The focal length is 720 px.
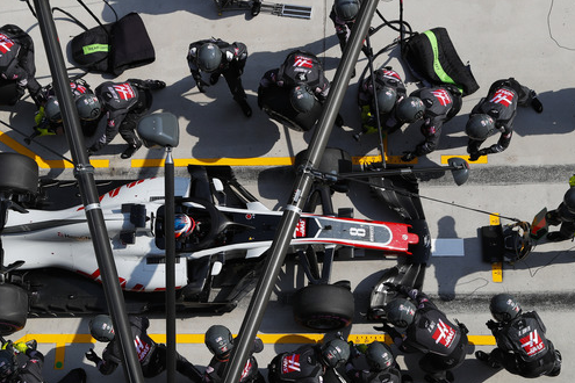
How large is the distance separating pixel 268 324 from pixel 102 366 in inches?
93.3

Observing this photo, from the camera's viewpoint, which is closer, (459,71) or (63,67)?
(63,67)

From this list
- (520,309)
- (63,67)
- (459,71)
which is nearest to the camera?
(63,67)

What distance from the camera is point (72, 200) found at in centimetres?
1020

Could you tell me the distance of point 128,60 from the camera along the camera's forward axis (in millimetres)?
11342

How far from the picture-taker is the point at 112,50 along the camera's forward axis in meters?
11.5

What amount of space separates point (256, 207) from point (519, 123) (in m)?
4.33

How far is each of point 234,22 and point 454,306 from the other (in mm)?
5748

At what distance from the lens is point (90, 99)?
9.72 m

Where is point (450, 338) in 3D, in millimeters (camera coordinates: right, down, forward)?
(1995, 1808, 8833)

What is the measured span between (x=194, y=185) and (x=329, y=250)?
2.07 m

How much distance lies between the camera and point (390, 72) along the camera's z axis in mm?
10243

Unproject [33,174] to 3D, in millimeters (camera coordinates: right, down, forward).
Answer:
(-3537, -235, 9831)

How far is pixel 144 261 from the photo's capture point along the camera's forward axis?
371 inches

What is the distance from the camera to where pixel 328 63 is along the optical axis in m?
11.7

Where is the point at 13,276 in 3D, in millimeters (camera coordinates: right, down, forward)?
(-3765, 1171, 9643)

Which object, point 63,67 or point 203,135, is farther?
point 203,135

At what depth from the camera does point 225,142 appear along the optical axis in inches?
439

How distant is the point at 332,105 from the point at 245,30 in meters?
5.35

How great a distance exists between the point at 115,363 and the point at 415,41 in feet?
21.3

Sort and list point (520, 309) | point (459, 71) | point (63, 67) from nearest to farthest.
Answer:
point (63, 67) → point (520, 309) → point (459, 71)

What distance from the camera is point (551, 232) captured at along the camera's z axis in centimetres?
1022
